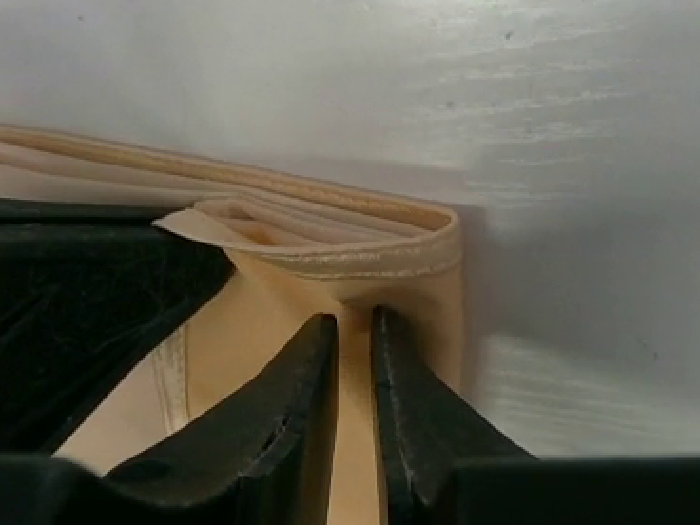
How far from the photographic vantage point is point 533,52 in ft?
0.397

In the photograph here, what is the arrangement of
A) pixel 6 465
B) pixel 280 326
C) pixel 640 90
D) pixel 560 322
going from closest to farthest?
pixel 6 465 → pixel 640 90 → pixel 560 322 → pixel 280 326

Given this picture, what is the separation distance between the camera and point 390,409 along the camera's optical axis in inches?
3.96

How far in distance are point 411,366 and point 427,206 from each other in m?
0.037

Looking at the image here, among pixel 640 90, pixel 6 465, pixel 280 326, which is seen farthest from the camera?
pixel 280 326

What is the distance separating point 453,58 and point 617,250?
4.4cm

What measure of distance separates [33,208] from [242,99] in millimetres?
47

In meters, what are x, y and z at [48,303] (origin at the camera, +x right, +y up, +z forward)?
(-0.058, -0.008, 0.146)

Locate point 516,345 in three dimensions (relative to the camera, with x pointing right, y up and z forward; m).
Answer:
(0.033, -0.016, 0.148)

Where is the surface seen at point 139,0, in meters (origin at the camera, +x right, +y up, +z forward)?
(-0.045, 0.056, 0.160)

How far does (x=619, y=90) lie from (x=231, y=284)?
0.306 feet

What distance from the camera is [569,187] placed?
0.128 meters

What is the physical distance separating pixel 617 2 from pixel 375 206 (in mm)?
59

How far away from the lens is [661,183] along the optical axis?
0.120 meters

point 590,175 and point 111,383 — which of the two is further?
point 111,383

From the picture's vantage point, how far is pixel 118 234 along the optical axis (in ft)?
0.491

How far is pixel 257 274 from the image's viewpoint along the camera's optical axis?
162 mm

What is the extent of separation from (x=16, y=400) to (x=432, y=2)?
0.108 m

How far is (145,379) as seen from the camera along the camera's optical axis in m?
0.204

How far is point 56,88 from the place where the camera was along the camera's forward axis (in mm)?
185

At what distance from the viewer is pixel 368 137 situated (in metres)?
0.145

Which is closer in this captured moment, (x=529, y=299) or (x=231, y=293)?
(x=529, y=299)

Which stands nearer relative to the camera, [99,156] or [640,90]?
[640,90]
